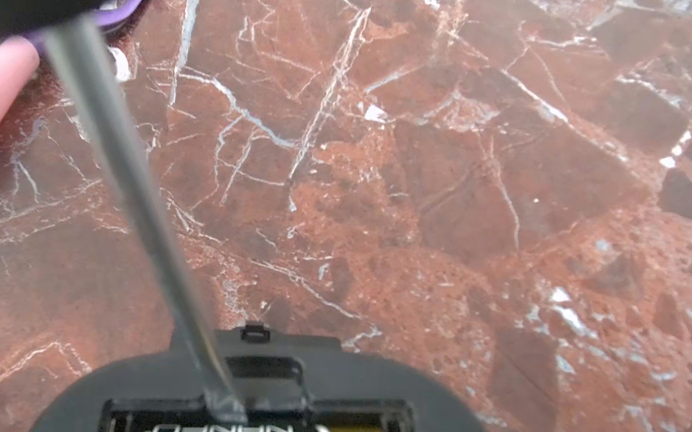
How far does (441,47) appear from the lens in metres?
0.267

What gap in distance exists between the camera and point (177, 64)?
9.49 inches

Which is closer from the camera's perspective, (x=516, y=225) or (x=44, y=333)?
(x=44, y=333)

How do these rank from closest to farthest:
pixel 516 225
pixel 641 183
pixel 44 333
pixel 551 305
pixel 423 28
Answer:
pixel 44 333
pixel 551 305
pixel 516 225
pixel 641 183
pixel 423 28

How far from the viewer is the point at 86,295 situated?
0.480 ft

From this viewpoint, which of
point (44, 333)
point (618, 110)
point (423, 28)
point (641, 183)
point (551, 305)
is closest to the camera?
point (44, 333)

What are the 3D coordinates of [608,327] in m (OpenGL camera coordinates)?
(0.084, -0.036, -0.166)

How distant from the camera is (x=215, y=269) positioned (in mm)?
161

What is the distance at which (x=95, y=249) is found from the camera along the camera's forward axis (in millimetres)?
159

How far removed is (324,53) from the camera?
25.7cm

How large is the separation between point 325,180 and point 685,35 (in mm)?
215

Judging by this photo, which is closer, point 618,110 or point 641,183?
point 641,183

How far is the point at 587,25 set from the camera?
0.291m

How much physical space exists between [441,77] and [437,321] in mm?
134

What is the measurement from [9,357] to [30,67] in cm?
15.1

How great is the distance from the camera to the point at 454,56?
0.864 ft

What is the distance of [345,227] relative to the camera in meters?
0.180

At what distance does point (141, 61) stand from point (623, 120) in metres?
0.235

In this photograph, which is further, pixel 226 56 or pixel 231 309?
pixel 226 56

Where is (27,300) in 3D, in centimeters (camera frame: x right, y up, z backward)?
(-11.5, -2.7, -14.1)

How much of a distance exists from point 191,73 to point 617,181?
0.199 m

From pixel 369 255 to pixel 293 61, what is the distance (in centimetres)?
12.4

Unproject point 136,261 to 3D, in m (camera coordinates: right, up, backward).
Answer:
(-0.080, -0.015, -0.158)
